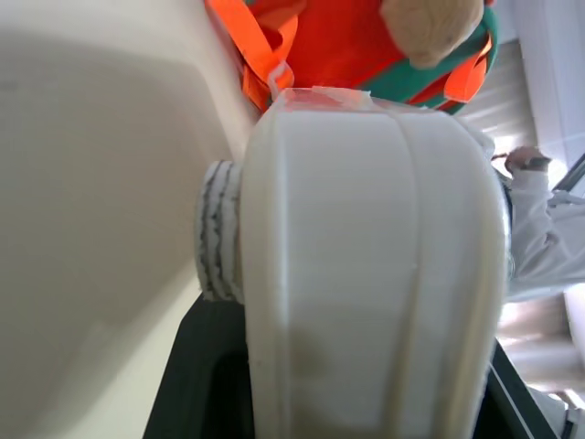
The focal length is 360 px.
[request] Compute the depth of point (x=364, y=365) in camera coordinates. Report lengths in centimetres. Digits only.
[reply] 5.7
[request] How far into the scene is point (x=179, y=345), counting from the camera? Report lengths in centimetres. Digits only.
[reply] 6.5
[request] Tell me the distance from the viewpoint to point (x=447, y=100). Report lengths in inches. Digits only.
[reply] 14.5
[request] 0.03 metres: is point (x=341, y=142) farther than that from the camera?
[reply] yep
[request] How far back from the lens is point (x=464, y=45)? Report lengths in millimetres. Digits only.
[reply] 312
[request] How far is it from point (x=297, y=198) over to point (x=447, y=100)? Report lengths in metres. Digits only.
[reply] 0.372
